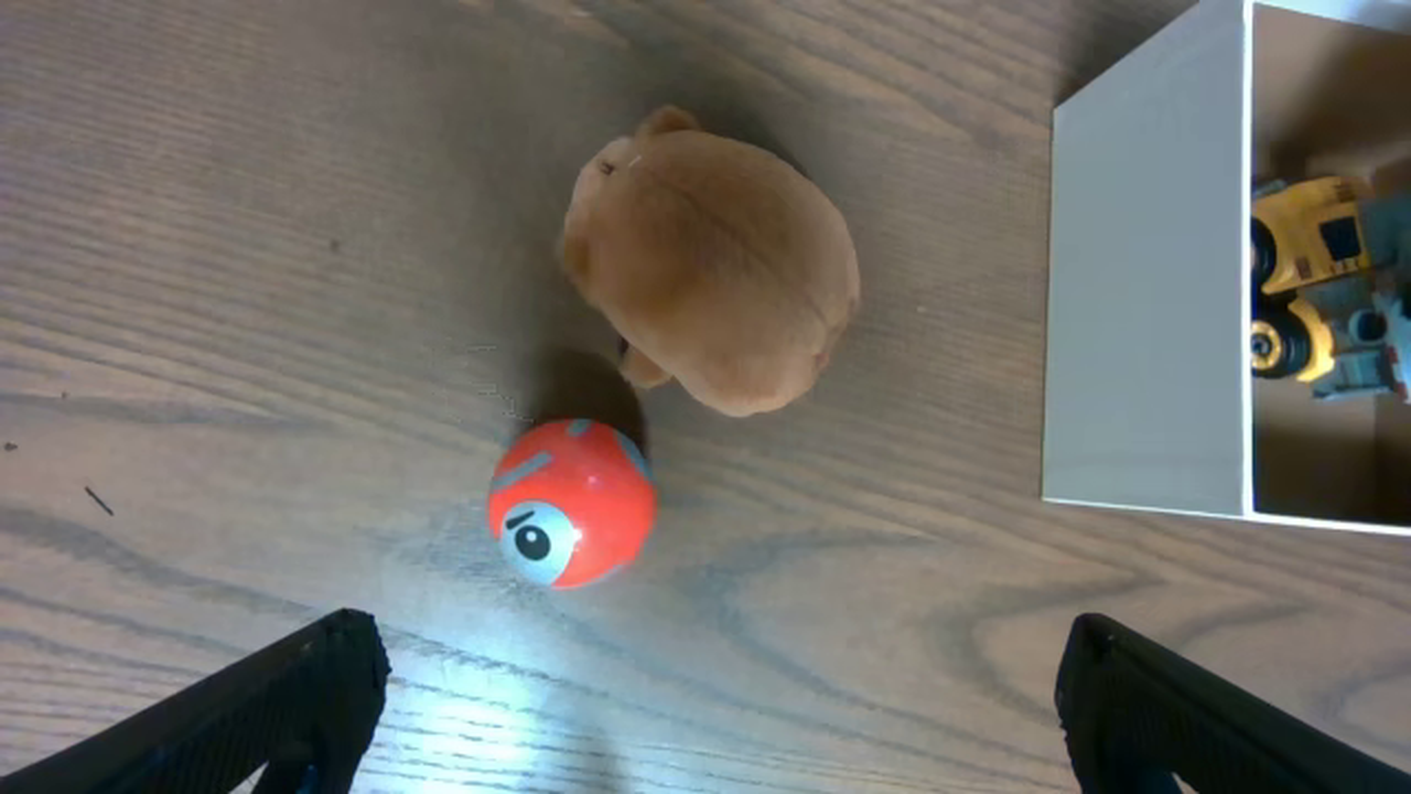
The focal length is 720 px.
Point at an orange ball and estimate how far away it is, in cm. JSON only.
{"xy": [569, 510], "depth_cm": 22.7}
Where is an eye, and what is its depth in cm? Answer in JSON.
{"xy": [536, 539], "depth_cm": 22.9}
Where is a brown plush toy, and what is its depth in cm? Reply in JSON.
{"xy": [708, 243], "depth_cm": 22.3}
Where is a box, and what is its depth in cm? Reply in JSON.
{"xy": [1237, 433], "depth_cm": 22.2}
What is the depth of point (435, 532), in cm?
27.6
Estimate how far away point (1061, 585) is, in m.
0.320
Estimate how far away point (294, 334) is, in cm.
27.2
